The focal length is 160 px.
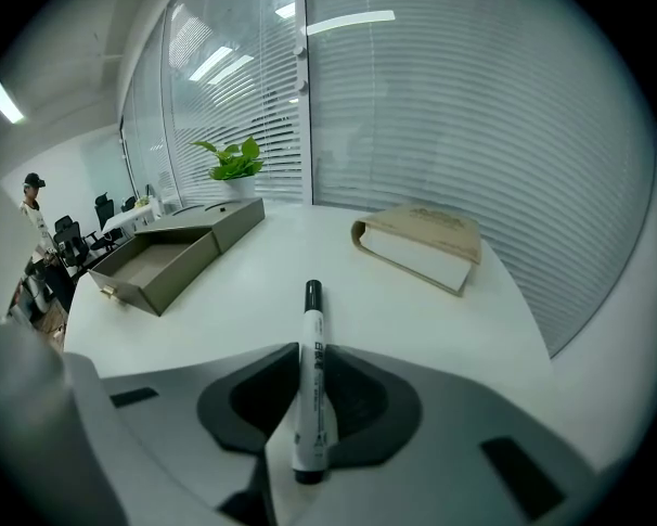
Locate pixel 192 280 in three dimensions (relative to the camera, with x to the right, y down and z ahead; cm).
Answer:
(-17.4, 2.1, 17.0)

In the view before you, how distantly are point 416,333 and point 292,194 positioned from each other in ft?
1.666

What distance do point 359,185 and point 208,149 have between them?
42.8 cm

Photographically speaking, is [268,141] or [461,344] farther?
[268,141]

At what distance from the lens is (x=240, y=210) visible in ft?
0.875

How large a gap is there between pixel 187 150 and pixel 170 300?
1.018 metres

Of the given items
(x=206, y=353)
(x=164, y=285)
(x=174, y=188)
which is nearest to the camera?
(x=206, y=353)

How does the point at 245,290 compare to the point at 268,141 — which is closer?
the point at 245,290

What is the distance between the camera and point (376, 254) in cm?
22.5

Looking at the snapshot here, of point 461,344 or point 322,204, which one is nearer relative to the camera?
point 461,344

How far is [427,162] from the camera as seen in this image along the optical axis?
12.05 inches

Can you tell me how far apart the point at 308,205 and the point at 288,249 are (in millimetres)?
275

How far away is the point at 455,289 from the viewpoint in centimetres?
16.1

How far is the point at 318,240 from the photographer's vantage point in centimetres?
26.9

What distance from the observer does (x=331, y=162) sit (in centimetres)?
40.1

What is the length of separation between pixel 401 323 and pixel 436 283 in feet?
0.262

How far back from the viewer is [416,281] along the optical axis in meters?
0.184

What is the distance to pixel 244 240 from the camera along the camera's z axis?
270 mm

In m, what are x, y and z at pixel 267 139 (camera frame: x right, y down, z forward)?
(-0.188, -0.397, 0.431)

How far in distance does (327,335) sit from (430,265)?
140 millimetres

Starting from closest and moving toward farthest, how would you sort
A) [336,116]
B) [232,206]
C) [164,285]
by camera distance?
[164,285]
[232,206]
[336,116]

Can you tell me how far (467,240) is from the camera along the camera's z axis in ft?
0.611

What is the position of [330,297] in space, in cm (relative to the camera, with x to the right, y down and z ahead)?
(0.2, 3.5, 16.0)
